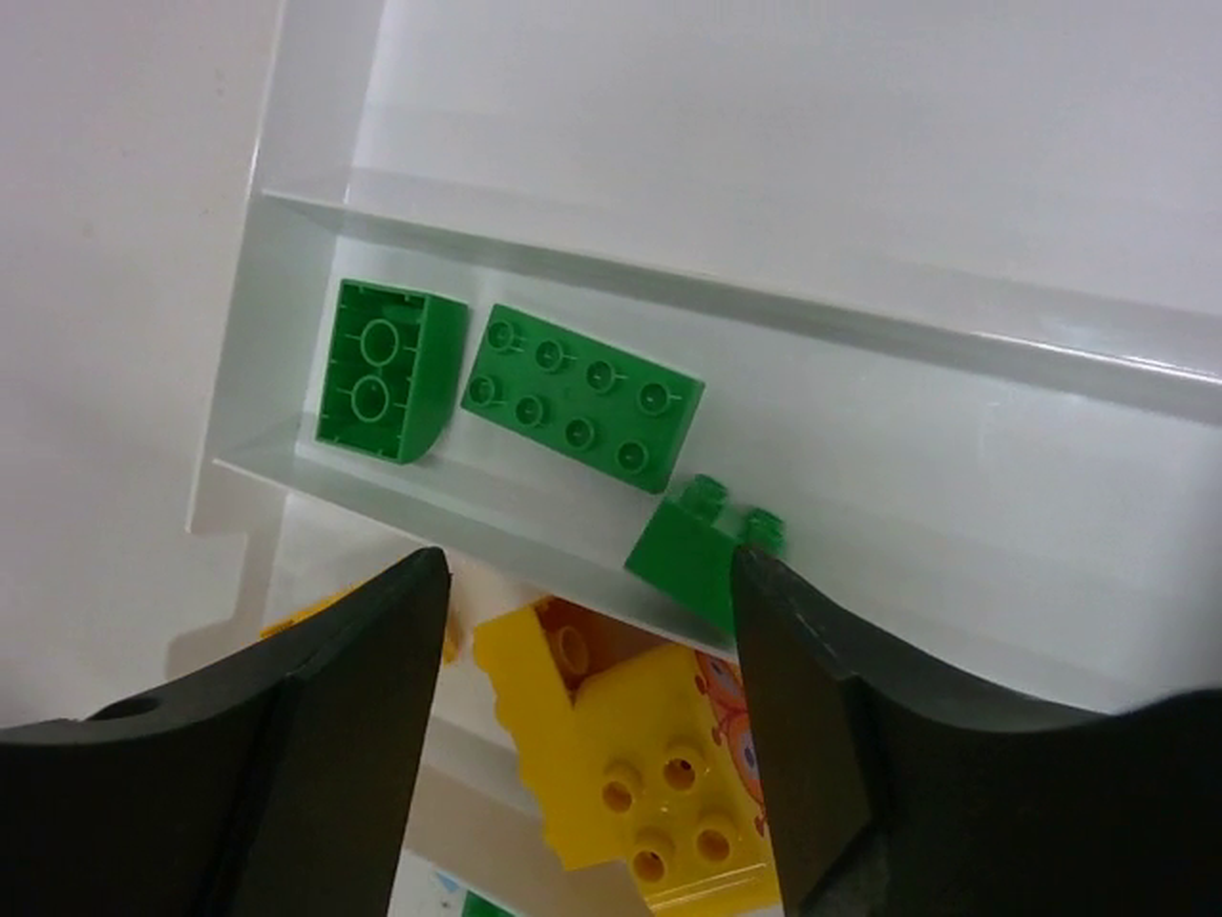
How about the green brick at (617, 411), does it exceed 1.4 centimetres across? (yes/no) Yes.
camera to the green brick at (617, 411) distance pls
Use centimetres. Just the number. 19.5
